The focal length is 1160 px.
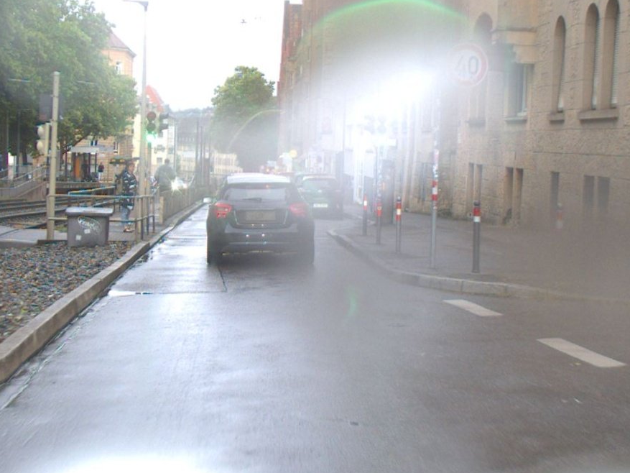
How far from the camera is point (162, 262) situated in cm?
1957

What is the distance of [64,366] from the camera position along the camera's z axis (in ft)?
30.6

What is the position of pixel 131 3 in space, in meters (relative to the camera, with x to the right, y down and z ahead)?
(-4.25, -5.12, 26.46)

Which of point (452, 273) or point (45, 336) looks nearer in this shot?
point (45, 336)

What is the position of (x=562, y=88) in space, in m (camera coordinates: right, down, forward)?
(5.32, -3.04, 25.00)

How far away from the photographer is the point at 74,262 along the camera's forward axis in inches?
734

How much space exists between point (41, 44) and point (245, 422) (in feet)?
212

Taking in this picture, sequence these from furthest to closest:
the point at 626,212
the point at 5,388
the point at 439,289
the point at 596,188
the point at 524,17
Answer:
the point at 524,17 → the point at 596,188 → the point at 626,212 → the point at 439,289 → the point at 5,388

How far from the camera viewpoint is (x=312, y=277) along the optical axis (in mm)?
17838

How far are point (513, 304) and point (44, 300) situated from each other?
528 centimetres

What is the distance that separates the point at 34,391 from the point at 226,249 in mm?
9864

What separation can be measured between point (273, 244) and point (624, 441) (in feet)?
37.5

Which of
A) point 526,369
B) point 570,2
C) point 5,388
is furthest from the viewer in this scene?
point 570,2

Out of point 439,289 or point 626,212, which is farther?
point 626,212

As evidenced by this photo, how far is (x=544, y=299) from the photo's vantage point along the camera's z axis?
1304cm

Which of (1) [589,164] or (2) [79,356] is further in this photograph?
(1) [589,164]

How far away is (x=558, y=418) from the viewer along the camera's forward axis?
747 cm

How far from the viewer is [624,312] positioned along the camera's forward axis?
12159 millimetres

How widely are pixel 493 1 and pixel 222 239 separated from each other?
1156cm

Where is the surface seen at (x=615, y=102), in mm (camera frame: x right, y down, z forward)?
(5555, -2373, 21590)

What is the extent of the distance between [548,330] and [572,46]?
1378cm

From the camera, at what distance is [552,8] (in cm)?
2524

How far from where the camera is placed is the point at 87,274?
1653cm
